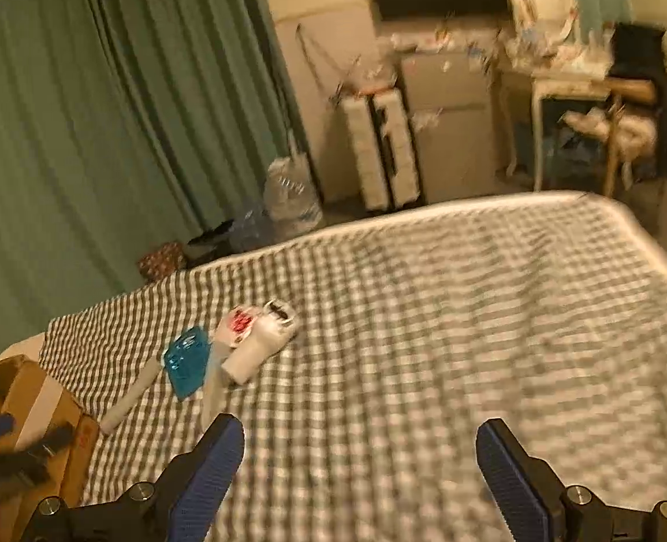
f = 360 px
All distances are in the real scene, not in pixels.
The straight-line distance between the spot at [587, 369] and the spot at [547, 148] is 1.69 metres.
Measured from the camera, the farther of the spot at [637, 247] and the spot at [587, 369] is the spot at [637, 247].
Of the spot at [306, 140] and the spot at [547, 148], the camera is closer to the spot at [547, 148].
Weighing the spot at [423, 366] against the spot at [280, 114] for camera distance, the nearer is the spot at [423, 366].
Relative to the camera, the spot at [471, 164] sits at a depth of 1.66 metres.
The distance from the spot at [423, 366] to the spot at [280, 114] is 1.91 metres.
